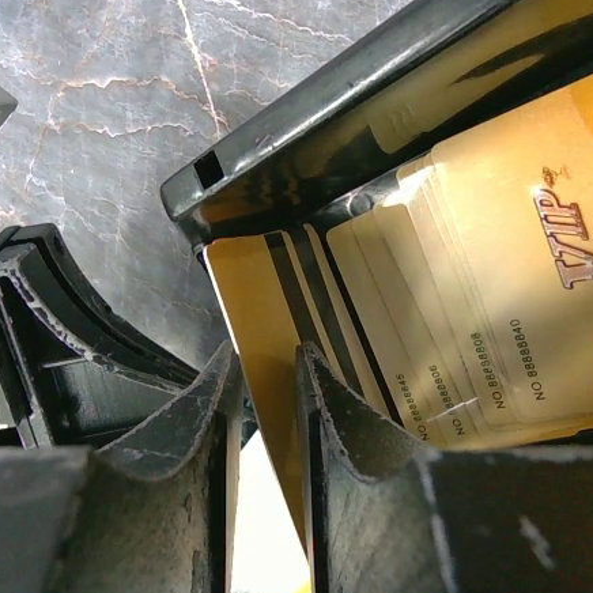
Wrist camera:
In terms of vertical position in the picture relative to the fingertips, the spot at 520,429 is further down.
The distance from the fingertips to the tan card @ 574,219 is 86 millimeters.
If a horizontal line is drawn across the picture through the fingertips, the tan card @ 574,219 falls above it.
